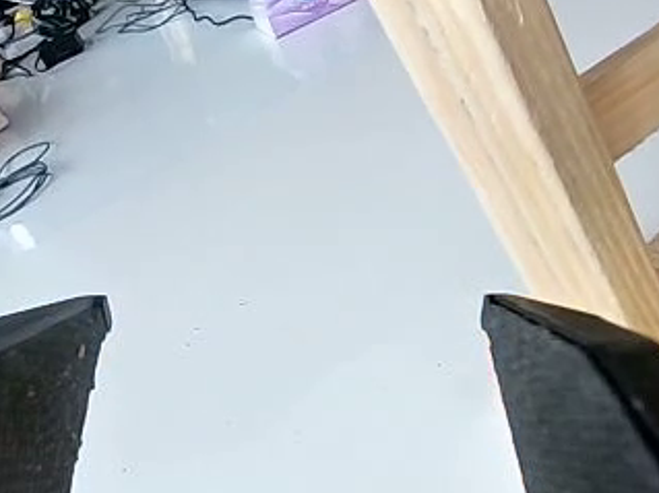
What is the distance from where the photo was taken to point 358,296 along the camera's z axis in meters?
0.350

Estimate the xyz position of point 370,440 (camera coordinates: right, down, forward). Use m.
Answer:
(0.018, 0.085, 0.272)

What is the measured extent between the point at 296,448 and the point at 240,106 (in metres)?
0.423

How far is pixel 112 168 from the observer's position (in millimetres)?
606

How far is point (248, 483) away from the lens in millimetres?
272

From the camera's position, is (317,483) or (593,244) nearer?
(593,244)

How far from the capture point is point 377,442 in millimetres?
270

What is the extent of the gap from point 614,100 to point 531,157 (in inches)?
1.68

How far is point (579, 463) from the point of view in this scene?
0.071m

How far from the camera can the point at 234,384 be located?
32.3 cm

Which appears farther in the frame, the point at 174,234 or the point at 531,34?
the point at 174,234

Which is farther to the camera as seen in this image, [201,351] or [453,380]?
[201,351]

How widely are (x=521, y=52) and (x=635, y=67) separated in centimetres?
5.9

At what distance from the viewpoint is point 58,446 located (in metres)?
0.078

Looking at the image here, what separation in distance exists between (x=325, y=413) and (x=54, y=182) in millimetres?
460

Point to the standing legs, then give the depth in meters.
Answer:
[484,46], 0.139 meters

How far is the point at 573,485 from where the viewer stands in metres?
0.073

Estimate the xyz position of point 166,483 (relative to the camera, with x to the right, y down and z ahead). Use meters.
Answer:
(-0.077, 0.112, 0.284)
